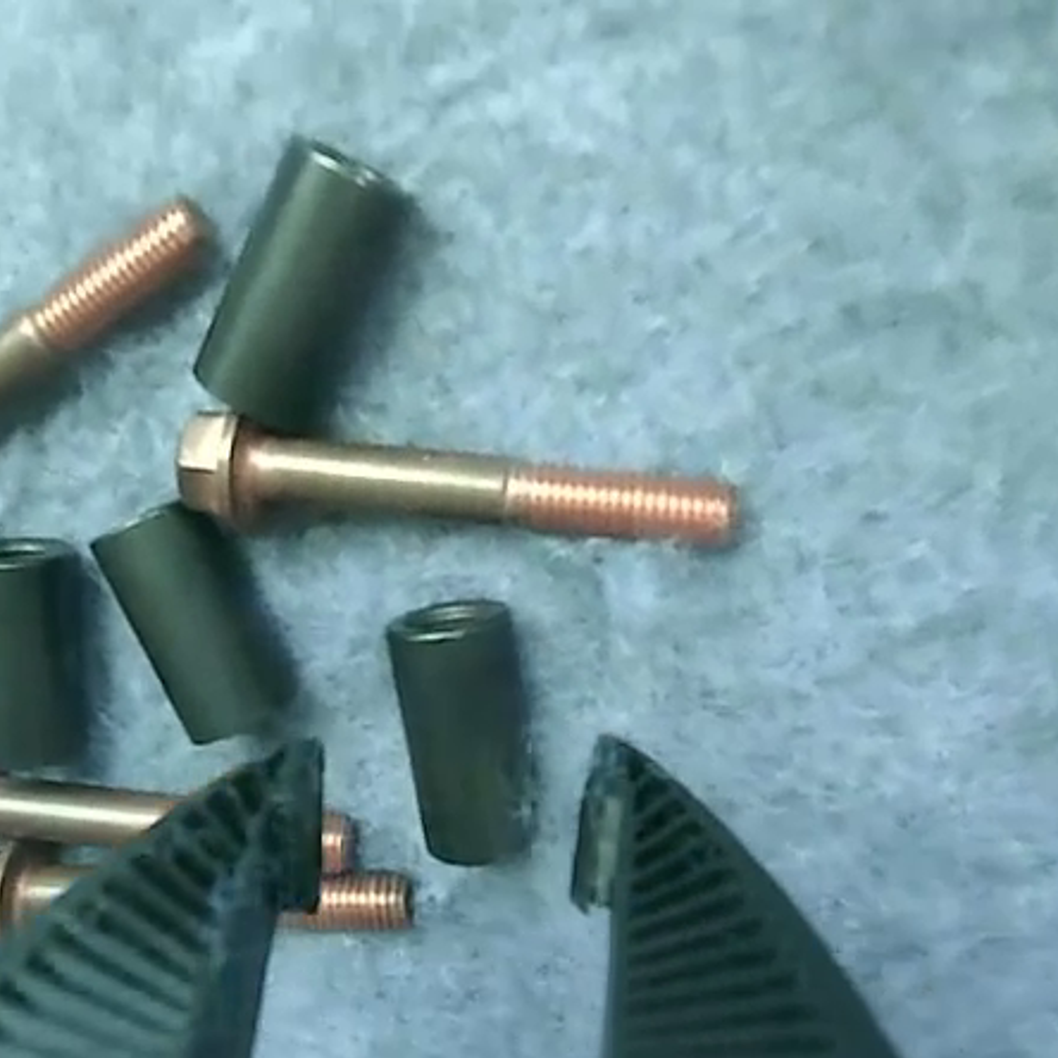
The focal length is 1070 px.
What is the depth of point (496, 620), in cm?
14.7
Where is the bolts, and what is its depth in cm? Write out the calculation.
Pixel: (451, 484)
Edges: (180, 462), (733, 536)
Size in pixels = sqrt((733 - 180)**2 + (536 - 462)**2) = 558 px
True size ~ 7.4 cm
Distance from the camera = focal length * true size / size in pixels = 1070 * 7.4 / 558 = 14.2 cm
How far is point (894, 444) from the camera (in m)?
0.13
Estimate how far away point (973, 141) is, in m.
0.12
